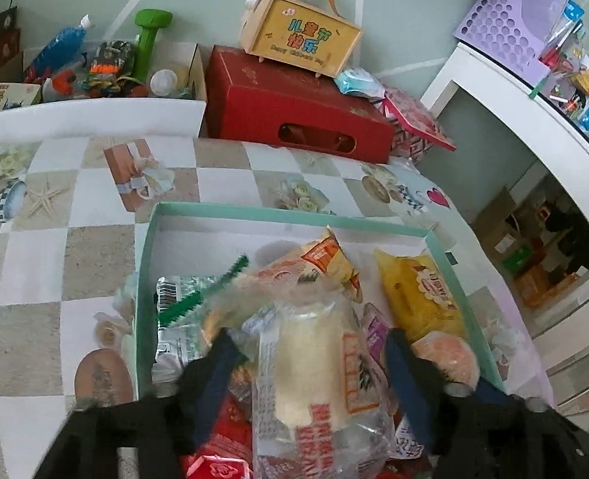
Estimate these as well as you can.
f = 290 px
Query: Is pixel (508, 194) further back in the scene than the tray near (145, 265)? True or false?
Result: true
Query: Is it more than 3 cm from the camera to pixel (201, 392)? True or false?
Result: true
